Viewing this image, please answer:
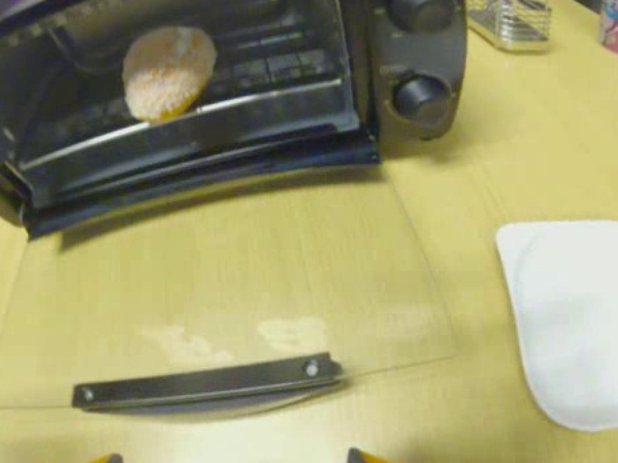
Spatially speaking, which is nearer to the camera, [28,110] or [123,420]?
[123,420]

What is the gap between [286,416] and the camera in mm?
218

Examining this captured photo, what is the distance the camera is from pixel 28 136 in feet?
0.904

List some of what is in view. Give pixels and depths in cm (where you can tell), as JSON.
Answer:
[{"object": "black handle", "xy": [206, 384], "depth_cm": 19.0}, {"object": "white plate", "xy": [599, 318], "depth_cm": 23.1}, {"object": "small wire basket", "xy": [510, 7]}, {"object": "table", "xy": [574, 136], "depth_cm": 33.9}, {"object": "black toaster oven", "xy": [399, 28], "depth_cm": 21.5}]

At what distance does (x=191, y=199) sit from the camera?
319mm

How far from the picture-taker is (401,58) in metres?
0.237

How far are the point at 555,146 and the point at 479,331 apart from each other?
21.3 centimetres

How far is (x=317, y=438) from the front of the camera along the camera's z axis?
210 millimetres

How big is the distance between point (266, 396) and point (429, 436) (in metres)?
0.096

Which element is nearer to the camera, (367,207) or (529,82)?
(367,207)

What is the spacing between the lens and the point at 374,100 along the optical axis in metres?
0.271

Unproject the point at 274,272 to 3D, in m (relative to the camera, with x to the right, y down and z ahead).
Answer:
(-0.022, 0.030, 0.275)

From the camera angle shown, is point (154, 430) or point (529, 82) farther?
point (529, 82)

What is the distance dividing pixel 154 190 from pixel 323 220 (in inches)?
4.69

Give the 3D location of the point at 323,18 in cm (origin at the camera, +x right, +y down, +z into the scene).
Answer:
(1.6, -16.4, 25.9)

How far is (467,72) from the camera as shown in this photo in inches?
15.87

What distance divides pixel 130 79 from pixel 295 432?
0.272m

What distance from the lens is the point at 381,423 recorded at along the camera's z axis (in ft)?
0.700
